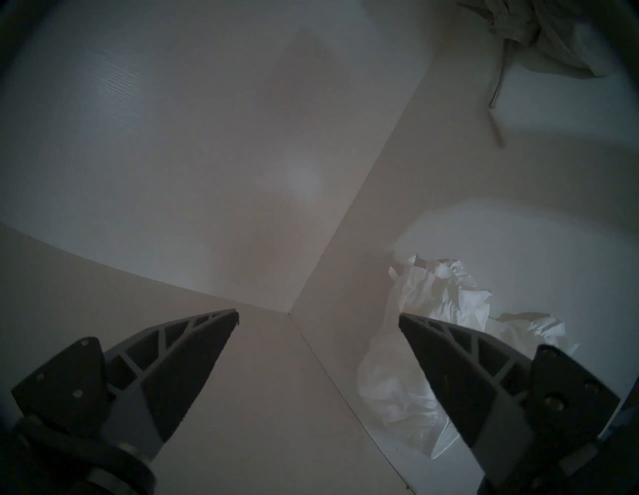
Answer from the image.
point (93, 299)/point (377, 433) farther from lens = Point (377, 433).
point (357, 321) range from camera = 40.1 cm.
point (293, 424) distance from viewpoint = 27.1 cm.
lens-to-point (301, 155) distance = 42.6 cm.
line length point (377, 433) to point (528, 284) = 27.3 cm.
